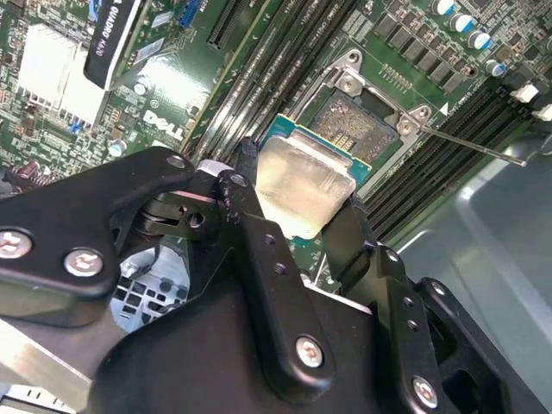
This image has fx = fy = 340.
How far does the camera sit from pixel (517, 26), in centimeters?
about 18 centimeters
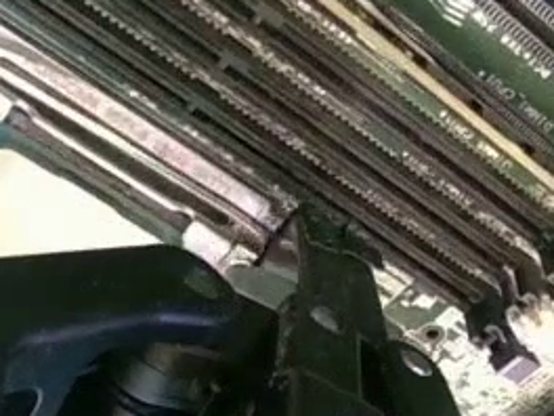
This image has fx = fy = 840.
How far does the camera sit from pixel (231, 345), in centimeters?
about 11 centimeters
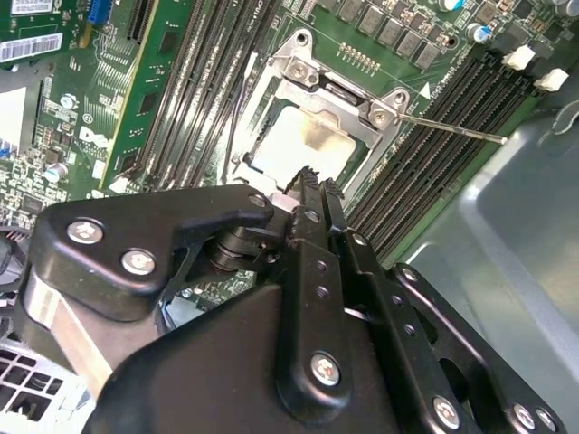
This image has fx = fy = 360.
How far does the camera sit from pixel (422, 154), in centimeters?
about 19 centimeters
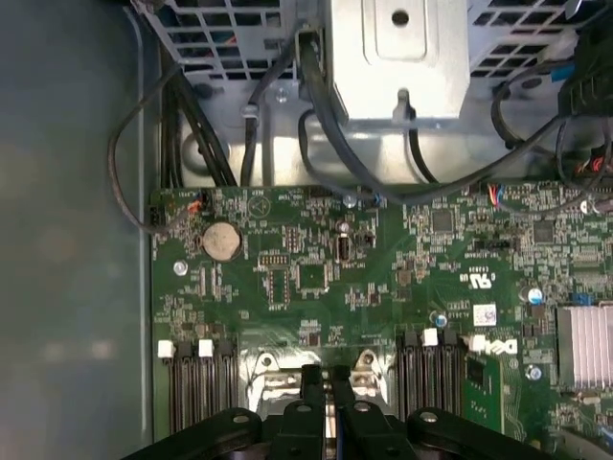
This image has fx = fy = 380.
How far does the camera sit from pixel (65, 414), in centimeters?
about 13 centimeters
